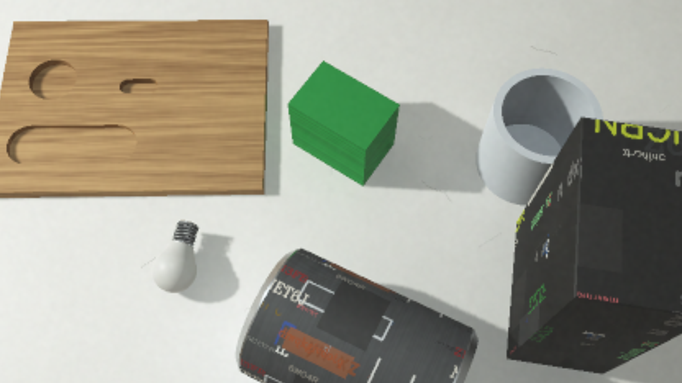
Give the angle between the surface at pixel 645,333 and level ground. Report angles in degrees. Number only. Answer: 90
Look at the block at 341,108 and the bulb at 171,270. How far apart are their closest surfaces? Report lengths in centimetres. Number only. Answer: 8
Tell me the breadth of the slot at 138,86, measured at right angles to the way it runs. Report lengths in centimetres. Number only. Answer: 1
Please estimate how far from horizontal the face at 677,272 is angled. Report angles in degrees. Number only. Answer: 0
